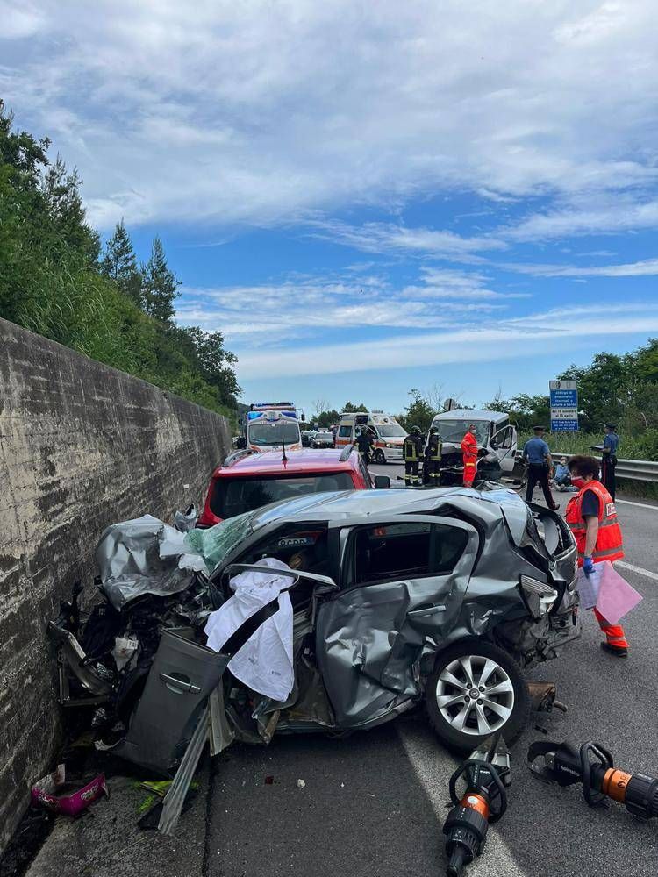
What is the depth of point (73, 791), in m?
3.643
